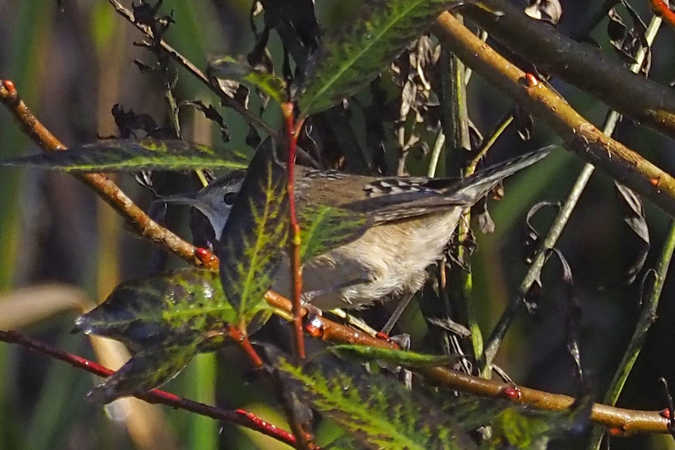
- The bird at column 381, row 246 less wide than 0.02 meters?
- no
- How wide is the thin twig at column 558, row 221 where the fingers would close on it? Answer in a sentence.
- I'd say 0.003 meters.
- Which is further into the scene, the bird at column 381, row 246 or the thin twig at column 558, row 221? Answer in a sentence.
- The bird is the more distant one.
